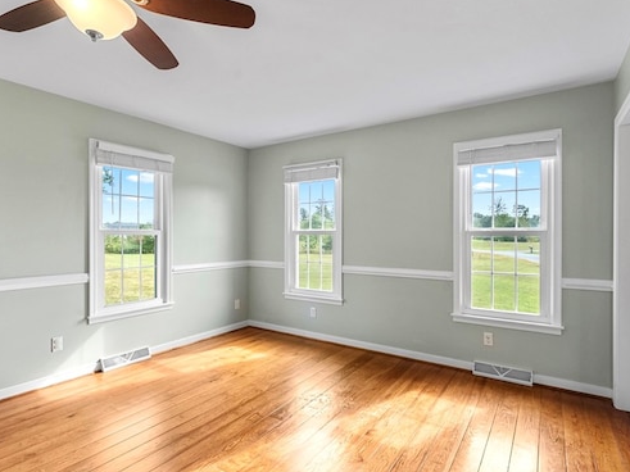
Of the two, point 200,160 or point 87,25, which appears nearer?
point 87,25

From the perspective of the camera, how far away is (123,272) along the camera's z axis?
3.69 meters

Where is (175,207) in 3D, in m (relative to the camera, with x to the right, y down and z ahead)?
(-1.59, -0.33, 4.09)

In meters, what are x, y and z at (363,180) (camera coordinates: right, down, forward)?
(0.55, -0.63, 4.05)

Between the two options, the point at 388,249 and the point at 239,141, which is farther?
the point at 239,141

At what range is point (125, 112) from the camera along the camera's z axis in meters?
3.57

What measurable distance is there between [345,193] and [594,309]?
252 centimetres

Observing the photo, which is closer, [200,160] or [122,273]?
[122,273]

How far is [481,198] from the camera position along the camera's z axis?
3.42 m

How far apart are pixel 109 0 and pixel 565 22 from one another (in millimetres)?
2332

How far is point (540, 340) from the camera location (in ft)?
10.2

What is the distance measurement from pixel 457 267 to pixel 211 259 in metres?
2.88

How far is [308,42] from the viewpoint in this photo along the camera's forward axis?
7.42 ft

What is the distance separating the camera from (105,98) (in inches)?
126

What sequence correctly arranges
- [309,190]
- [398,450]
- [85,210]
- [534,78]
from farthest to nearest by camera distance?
[309,190], [85,210], [534,78], [398,450]

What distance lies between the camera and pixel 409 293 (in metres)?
3.74

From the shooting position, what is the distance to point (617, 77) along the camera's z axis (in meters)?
2.68

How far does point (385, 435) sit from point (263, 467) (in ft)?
2.64

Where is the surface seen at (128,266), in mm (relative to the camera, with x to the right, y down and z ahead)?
(-1935, 313, 3730)

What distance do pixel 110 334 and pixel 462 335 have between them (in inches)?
134

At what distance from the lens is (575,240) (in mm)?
2959

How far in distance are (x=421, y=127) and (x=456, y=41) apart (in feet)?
4.68

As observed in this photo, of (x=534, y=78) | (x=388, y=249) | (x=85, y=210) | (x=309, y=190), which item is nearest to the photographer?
(x=534, y=78)
